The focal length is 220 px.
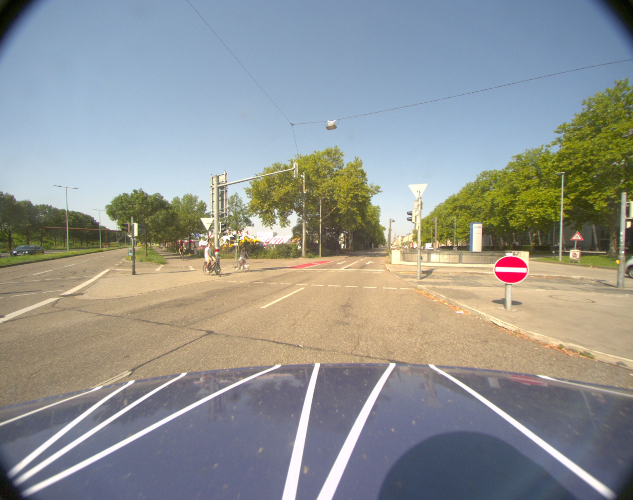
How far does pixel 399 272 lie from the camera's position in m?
13.0

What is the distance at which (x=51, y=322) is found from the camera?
526cm

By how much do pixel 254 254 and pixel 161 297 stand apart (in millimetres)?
21492

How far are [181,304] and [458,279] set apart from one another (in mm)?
11669

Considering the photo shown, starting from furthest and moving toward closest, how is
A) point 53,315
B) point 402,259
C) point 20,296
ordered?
point 402,259 > point 20,296 > point 53,315

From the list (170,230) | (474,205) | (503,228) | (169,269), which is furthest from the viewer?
(474,205)

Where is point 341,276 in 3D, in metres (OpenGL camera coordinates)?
(1.39, -1.39, -12.84)

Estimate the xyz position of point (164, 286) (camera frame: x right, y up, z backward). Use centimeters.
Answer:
(-696, -155, -1012)

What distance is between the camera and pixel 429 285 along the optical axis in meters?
9.54

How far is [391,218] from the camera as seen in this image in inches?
1647

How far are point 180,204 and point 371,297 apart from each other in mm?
34720

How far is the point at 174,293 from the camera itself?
8500mm

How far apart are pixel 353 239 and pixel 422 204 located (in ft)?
194

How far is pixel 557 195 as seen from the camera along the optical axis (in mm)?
23613

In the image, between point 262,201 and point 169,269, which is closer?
point 169,269

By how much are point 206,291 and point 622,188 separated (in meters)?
35.6

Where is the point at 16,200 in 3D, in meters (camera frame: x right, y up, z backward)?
(-57.62, 9.92, -42.51)

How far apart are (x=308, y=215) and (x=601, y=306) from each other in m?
36.8

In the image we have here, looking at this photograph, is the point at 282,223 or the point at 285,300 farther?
the point at 282,223

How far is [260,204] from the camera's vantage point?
30.2 m

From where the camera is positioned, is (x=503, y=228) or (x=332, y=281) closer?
(x=332, y=281)

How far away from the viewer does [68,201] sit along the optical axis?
33273mm

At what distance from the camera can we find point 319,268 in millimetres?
17619
